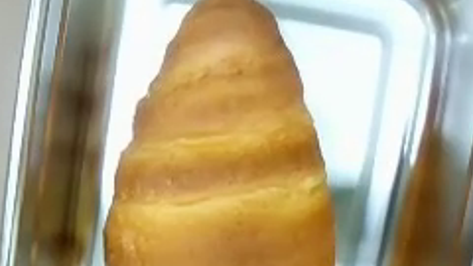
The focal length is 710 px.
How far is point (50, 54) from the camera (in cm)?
18.3
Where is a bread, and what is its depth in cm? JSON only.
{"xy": [217, 239], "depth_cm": 18.4}
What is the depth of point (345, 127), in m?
0.229
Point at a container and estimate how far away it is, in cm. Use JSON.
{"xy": [399, 14], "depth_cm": 22.0}
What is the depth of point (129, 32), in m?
0.229
